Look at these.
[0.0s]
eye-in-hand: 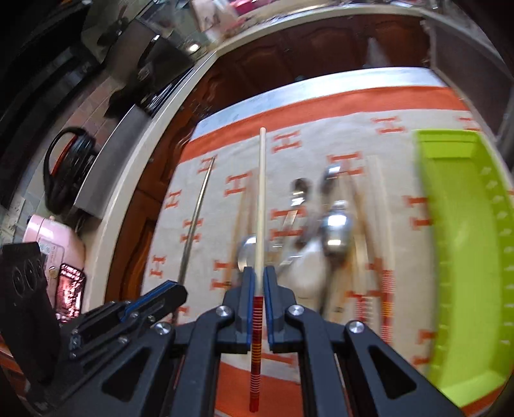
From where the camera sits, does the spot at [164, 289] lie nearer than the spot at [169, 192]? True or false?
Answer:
True
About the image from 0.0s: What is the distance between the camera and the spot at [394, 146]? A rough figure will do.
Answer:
The camera is 210 mm from the spot at [394, 146].
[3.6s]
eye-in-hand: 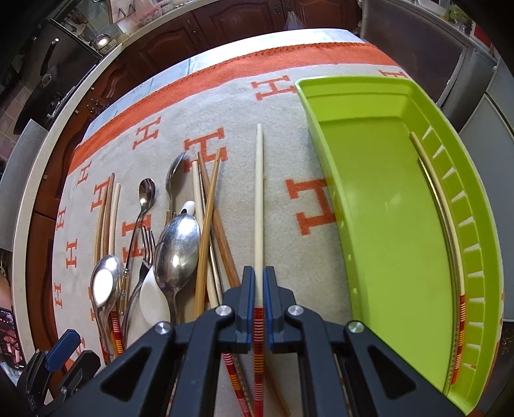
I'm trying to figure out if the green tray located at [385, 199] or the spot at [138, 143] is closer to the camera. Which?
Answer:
That would be the green tray located at [385, 199].
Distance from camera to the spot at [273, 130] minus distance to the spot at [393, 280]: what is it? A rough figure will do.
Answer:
Something like 59 mm.
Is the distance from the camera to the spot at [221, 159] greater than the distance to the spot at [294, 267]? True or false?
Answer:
True
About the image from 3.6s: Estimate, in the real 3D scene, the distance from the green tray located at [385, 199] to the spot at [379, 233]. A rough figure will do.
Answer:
Around 27 mm.
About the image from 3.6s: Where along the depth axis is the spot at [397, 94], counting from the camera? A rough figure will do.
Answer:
About 118 mm.
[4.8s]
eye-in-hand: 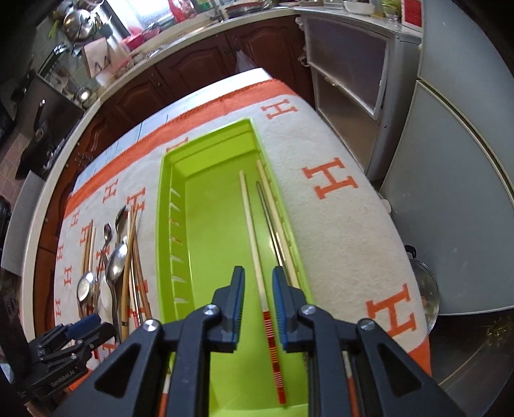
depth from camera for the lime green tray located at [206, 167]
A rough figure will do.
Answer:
Roughly 242 mm from the viewpoint.
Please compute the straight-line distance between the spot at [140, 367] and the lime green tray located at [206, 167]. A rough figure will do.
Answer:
About 233 mm, straight-line.
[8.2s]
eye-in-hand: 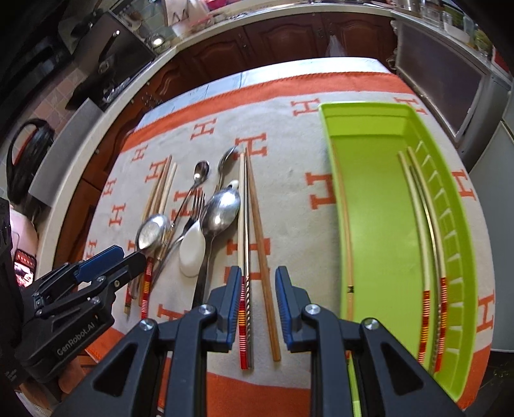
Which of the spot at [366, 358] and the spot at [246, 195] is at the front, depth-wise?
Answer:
It's the spot at [366, 358].
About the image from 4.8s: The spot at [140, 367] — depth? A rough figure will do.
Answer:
42 mm or so.
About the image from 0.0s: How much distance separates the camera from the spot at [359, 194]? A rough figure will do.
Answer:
Its depth is about 212 mm.
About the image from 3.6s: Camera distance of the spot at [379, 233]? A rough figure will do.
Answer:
I'd say 119 mm.
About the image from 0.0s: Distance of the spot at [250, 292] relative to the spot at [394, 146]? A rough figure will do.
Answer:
About 264 mm apart.
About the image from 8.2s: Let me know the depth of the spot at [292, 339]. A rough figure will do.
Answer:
Close to 67 mm.
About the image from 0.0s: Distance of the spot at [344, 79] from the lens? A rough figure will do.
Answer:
316 mm.
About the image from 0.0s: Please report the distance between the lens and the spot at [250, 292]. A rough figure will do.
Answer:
I'd say 93 mm.
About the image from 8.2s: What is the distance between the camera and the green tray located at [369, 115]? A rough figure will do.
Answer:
Depth: 175 mm.
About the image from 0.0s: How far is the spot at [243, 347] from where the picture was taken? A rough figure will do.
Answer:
Estimated at 65 mm.
